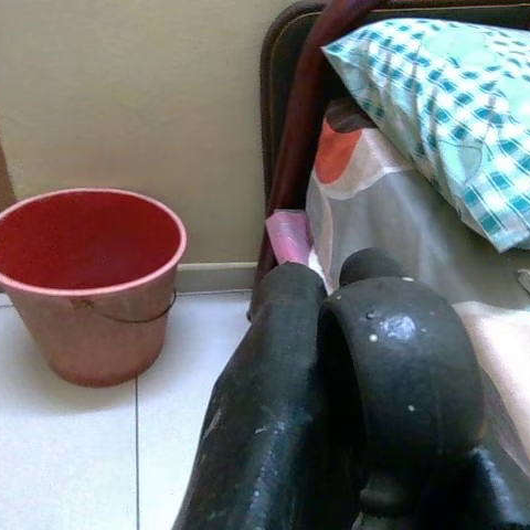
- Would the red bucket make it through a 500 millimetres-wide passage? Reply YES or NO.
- YES
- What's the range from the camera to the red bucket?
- 854 millimetres
